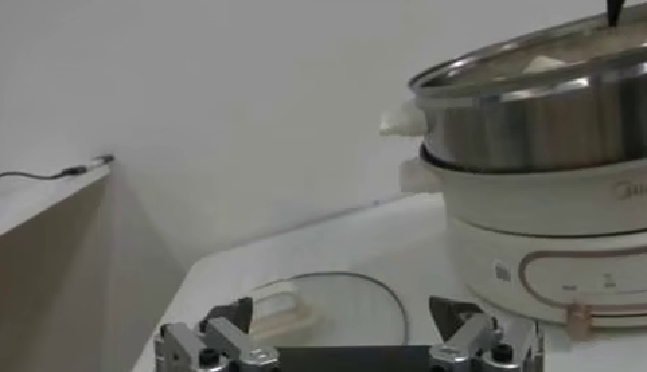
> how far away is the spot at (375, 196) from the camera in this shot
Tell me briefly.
About 778 millimetres.
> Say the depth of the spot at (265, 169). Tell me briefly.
759 millimetres or so.
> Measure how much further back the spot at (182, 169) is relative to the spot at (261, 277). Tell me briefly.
Looks like 114 millimetres.
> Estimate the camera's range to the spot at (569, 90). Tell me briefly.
Maybe 294 millimetres.
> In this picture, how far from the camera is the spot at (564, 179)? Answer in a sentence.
That's 314 millimetres.
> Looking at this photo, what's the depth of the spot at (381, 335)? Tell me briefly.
432 millimetres or so.
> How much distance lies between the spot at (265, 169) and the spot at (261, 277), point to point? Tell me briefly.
Looks like 200 millimetres.
